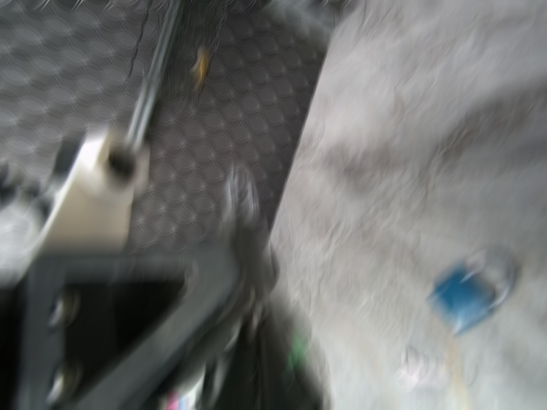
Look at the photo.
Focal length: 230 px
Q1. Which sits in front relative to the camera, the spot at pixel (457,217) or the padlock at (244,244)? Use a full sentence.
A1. Of the spot at pixel (457,217) and the padlock at (244,244), the lower depth value goes to the padlock at (244,244).

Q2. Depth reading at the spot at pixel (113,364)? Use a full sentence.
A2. The spot at pixel (113,364) sits 0.082 meters from the camera.

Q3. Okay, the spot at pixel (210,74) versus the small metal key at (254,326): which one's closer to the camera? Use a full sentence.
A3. Measured from the camera, the closer of the spot at pixel (210,74) and the small metal key at (254,326) is the small metal key at (254,326).

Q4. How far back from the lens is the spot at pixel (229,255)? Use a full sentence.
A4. Seen from the camera, the spot at pixel (229,255) lies at a depth of 0.074 meters.

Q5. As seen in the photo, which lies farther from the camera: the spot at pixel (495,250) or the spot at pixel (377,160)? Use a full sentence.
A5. Checking the spot at pixel (495,250) against the spot at pixel (377,160), the farther from the camera turns out to be the spot at pixel (377,160).

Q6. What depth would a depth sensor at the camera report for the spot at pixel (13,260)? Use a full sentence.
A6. Measured from the camera, the spot at pixel (13,260) is 0.446 meters away.

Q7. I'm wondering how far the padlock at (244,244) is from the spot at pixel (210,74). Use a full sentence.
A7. In the real scene, the spot at pixel (210,74) and the padlock at (244,244) are separated by 0.612 meters, point to point.

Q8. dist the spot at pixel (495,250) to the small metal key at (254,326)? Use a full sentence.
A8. The spot at pixel (495,250) and the small metal key at (254,326) sit about 0.246 meters from each other.

